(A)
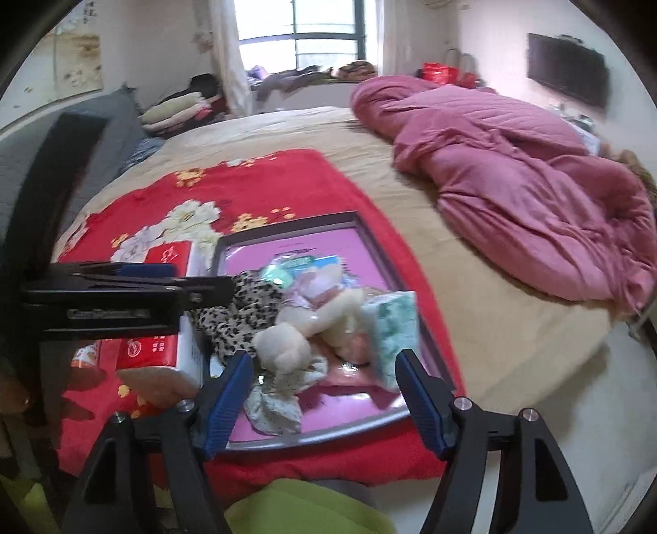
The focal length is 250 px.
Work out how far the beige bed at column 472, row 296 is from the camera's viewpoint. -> Approximately 31 centimetres
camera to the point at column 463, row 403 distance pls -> Approximately 8 centimetres
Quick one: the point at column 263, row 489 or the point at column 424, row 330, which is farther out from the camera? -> The point at column 424, row 330
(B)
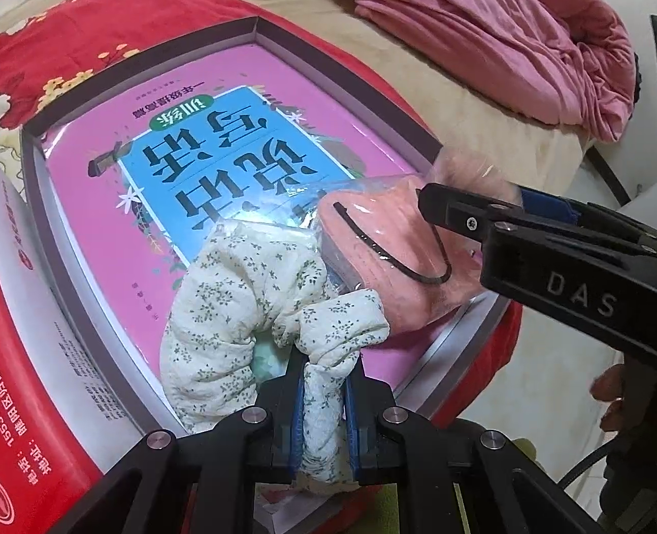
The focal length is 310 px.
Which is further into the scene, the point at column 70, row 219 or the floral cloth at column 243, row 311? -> The point at column 70, row 219
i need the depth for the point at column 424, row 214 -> Approximately 15 centimetres
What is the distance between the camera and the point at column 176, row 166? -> Approximately 17 centimetres
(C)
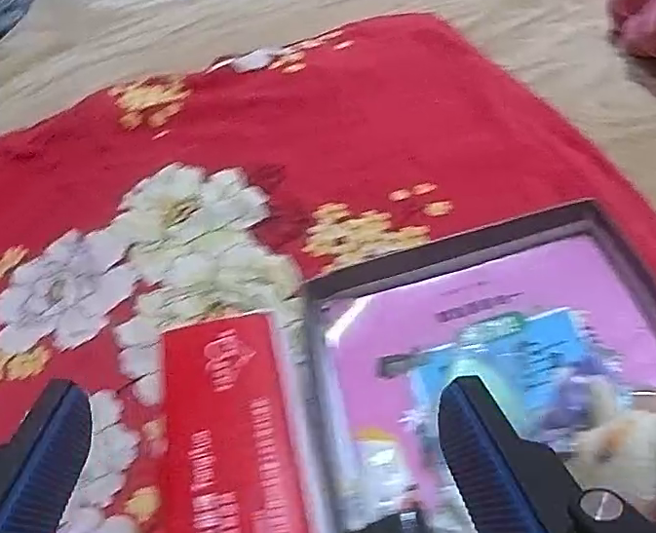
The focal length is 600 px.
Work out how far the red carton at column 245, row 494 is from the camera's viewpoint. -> Approximately 26 centimetres
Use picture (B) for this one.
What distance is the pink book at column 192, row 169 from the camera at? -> Approximately 18 centimetres
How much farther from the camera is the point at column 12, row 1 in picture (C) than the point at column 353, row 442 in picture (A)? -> 123 centimetres
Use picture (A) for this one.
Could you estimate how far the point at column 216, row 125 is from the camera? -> Approximately 135 centimetres
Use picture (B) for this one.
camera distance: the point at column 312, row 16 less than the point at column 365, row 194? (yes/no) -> No
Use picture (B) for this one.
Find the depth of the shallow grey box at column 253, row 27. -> Approximately 22 centimetres
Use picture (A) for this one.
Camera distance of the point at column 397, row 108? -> Approximately 70 centimetres
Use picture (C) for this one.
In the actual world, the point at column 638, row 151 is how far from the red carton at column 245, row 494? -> Approximately 45 centimetres
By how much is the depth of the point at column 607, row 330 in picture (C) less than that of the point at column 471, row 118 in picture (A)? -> 16 centimetres
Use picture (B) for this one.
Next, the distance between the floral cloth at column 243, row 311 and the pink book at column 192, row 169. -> Approximately 11 centimetres
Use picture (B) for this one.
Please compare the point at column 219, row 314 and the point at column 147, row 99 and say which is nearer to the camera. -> The point at column 219, row 314
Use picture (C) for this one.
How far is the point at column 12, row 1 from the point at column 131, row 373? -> Approximately 151 centimetres
